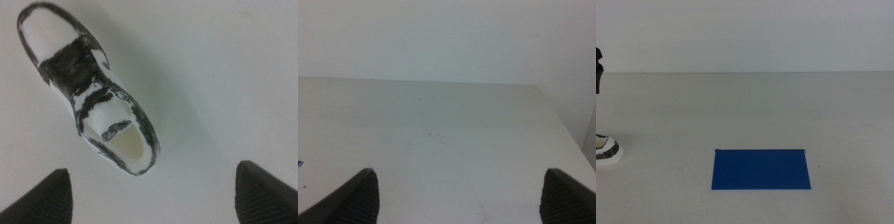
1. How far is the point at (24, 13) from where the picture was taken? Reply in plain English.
The camera's distance to the point at (24, 13) comes out to 228mm.
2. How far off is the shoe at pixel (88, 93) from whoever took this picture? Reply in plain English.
From the look of it, the shoe at pixel (88, 93) is 207mm from the camera.
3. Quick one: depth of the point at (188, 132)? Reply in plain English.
Looking through the camera, the point at (188, 132) is about 286mm away.
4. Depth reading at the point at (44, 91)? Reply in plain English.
The estimated depth of the point at (44, 91) from the camera is 263mm.
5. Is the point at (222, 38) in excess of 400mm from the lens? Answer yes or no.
No
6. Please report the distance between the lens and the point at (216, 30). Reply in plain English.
Seen from the camera, the point at (216, 30) lies at a depth of 279mm.
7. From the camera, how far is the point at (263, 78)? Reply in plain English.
The distance from the camera to the point at (263, 78) is 291mm.
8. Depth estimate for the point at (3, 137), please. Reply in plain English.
The image puts the point at (3, 137) at a depth of 261mm.
